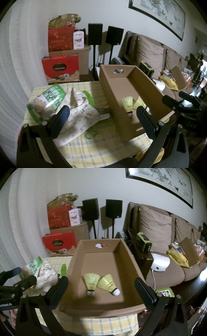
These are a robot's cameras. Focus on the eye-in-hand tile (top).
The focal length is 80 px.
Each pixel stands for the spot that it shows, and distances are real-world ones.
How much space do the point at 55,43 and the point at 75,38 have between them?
17.5 cm

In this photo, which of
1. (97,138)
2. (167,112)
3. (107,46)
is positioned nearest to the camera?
(97,138)

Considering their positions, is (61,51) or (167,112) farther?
(61,51)

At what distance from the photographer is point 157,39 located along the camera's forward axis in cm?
100.8

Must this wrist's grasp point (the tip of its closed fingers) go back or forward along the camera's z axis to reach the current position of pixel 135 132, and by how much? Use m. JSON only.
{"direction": "forward", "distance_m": 0.027}

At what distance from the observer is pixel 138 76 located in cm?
43.9

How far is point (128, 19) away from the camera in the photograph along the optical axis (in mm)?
784

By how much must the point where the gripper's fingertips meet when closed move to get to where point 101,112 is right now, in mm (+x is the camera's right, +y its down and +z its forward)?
(-5, 69, 142)

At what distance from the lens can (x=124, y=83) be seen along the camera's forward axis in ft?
1.50

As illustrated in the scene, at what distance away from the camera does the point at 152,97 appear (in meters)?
0.34

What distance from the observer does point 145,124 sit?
0.07 meters

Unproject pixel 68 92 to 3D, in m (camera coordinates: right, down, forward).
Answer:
(-0.114, 0.028, 0.244)

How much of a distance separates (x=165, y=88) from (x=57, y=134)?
3.685ft

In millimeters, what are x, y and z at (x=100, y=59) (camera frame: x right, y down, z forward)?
(-32, -354, 1134)

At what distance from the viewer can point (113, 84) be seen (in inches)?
17.11

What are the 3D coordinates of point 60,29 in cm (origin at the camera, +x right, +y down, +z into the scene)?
(-33.4, -42.7, 46.4)

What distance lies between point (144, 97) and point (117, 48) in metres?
0.90

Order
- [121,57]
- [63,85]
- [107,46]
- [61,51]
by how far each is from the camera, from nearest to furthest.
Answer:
[63,85] < [61,51] < [107,46] < [121,57]

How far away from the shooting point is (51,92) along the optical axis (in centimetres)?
21.9

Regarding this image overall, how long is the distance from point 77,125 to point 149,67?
638 mm

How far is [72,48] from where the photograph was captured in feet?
2.03

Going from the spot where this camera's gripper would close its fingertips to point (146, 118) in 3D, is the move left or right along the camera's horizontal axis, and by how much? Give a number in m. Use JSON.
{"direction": "right", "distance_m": 0.050}

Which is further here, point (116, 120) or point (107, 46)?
point (107, 46)

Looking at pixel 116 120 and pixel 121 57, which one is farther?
pixel 121 57

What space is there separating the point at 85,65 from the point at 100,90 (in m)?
0.41

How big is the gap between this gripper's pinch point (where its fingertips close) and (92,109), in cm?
13.1

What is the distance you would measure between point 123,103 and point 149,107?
0.512 feet
